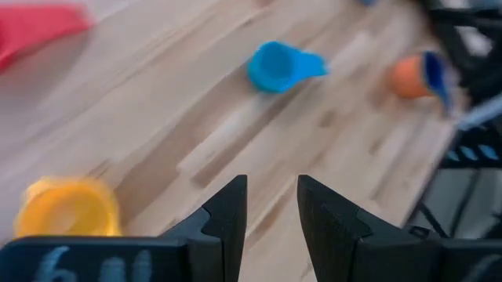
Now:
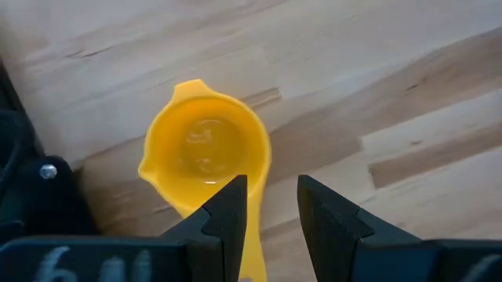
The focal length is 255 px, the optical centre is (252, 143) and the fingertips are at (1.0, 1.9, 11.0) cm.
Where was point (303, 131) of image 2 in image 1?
[138, 177]
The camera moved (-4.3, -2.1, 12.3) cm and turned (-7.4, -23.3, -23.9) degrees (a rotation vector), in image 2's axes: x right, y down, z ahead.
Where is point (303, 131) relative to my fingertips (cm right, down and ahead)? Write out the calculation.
Same point in image 1: (138, 177)
Lens distortion: small
Without the rotation = (138, 177) rotated by (7.4, 23.3, 23.9) degrees = (249, 119)
Shift in x = 249 - 303 = -54 px
Pixels from centre = 249 - 252 = -3 px
Depth = (focal length * move right - pixels from centre * move ahead) / shift = (255 * (-4.3) - (-3) * 12.3) / (-54) = (-1096.5 - (-36.9)) / (-54) = -1059.6 / (-54) = 19.6 cm
Right of the camera = (x - centre x) * depth / focal length = (303 - 252) * 19.6 / 255 = 3.9 cm
Down from the camera = (y - centre y) * depth / focal length = (131 - 143) * 19.6 / 255 = -0.9 cm
Offset = (right, down, depth) - fingertips = (3.9, -0.9, 19.6) - (1.0, 1.9, 11.0) = (2.9, -2.8, 8.6) cm
Is that point where the fingertips would close? no
